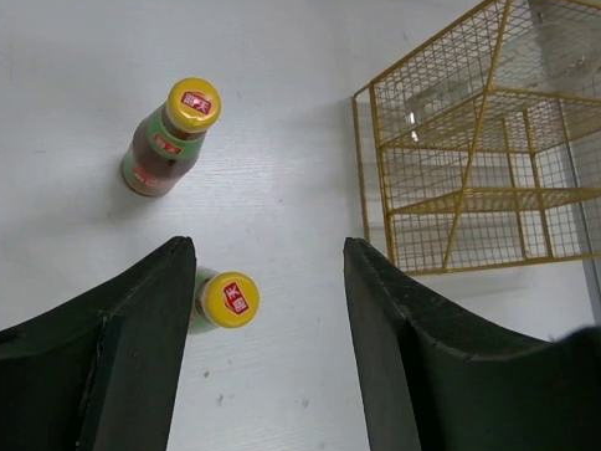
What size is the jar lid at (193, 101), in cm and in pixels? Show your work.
True size: about 3.3 cm
Edge pixels: (193, 78), (193, 132)
Size in the image = 132 - 78 = 54 px
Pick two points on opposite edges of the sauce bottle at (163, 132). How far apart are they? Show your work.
True size: about 4.8 cm
Edge pixels: (141, 121), (199, 150)
Size in the image = sqrt((199 - 141)^2 + (150 - 121)^2) = 65 px
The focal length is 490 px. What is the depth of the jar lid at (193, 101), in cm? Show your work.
Distance = focal length * true size / size in the image = 490 * 3.3 / 54 = 29.9 cm
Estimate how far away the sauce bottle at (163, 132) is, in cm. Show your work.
Distance = focal length * true size / size in the image = 490 * 4.8 / 65 = 36.2 cm
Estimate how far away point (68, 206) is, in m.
0.432
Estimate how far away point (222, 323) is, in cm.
28.2
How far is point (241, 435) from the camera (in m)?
0.457
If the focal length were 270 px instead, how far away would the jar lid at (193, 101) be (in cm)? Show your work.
Distance = focal length * true size / size in the image = 270 * 3.3 / 54 = 16.5 cm
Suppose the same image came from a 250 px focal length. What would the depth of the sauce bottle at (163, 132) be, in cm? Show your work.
Distance = focal length * true size / size in the image = 250 * 4.8 / 65 = 18.5 cm
